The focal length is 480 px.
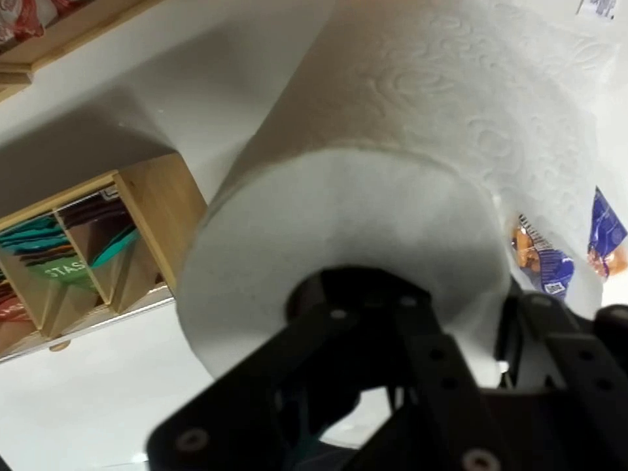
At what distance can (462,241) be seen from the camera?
0.425 feet

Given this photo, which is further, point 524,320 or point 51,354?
point 51,354

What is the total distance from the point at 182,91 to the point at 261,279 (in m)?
0.329

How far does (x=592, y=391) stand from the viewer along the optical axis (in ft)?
0.271

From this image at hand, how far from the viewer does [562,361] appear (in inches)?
3.70

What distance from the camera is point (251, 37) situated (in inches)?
15.74

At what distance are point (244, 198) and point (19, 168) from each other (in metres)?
0.433

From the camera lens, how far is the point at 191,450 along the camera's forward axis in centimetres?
8.1

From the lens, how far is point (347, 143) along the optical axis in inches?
4.75

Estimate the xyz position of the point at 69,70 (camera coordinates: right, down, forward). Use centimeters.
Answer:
(-21.1, -14.3, 43.9)

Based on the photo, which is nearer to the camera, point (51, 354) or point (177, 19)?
point (177, 19)

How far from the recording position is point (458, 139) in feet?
0.427

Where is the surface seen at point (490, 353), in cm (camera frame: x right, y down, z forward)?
(5.4, 3.6, 14.3)

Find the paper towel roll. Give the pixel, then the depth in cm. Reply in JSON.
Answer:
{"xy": [341, 209], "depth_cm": 12.9}

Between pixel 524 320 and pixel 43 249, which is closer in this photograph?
pixel 524 320

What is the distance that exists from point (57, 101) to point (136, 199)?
0.535ft

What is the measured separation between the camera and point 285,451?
0.090 m

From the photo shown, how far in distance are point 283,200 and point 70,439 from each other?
0.554 metres
